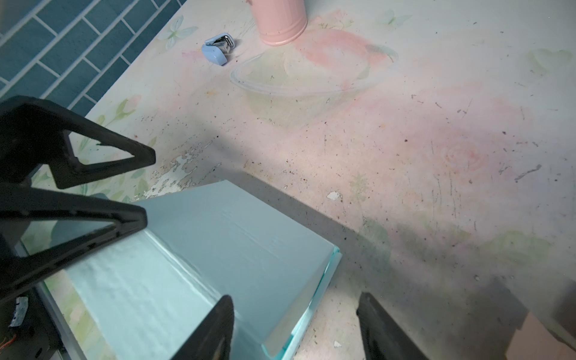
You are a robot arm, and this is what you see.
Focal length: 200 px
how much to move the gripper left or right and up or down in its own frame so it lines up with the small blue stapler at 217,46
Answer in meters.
left 0.132 m, up 0.136 m
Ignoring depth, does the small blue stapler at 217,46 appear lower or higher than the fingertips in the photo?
higher
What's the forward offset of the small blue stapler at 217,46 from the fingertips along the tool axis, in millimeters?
approx. 375 mm
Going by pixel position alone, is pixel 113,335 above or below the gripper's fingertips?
below
